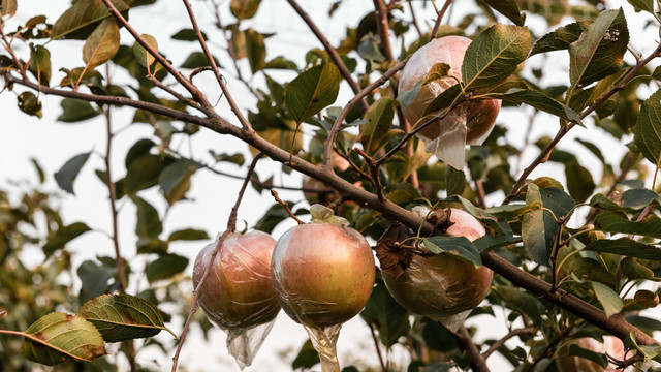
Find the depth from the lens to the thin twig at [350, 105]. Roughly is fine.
Approximately 78 cm
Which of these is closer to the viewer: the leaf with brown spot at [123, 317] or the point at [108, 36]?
The leaf with brown spot at [123, 317]
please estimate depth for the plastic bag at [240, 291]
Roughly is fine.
Approximately 78 cm
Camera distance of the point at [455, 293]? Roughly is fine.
Approximately 74 cm
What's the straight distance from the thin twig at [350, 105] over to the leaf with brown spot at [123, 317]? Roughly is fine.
Approximately 26 cm
